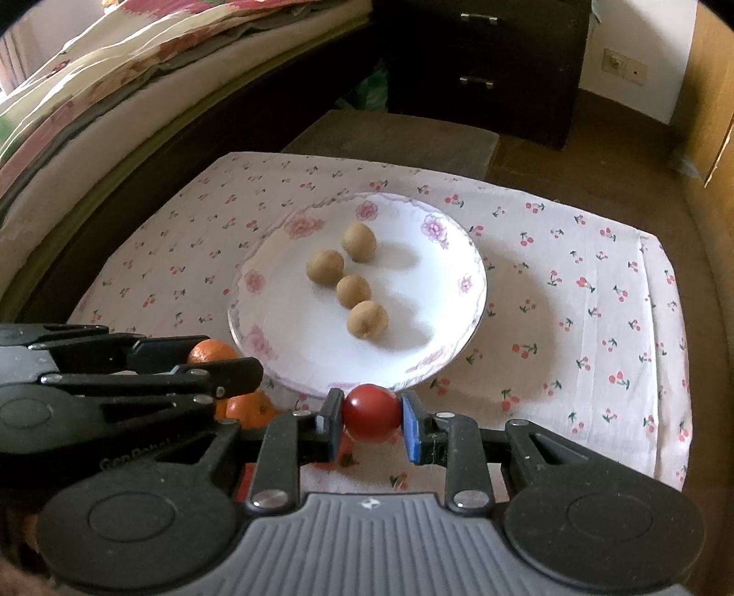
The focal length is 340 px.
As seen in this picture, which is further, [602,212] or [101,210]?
[602,212]

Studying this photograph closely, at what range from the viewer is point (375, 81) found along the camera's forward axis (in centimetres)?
77.6

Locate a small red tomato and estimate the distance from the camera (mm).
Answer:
(372, 413), 128 mm

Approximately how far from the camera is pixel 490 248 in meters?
0.278

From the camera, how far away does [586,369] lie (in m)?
0.209

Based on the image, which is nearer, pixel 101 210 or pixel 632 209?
pixel 101 210

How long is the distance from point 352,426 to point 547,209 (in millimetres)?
281

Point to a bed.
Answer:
(114, 83)

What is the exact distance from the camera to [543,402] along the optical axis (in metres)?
0.202

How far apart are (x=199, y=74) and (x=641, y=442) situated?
2.058 feet

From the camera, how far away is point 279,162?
38.4 centimetres

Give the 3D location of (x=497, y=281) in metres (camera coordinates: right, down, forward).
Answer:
(0.101, -0.029, 0.259)

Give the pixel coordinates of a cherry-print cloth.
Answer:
(574,284)

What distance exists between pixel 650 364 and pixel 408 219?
0.234 metres

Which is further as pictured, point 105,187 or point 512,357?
point 105,187

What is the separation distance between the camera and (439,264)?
258 millimetres

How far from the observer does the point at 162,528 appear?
0.136ft

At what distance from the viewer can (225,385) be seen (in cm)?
14.5

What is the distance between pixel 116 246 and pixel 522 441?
17.47 inches

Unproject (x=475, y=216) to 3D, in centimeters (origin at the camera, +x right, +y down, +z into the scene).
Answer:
(9.7, -9.5, 29.9)
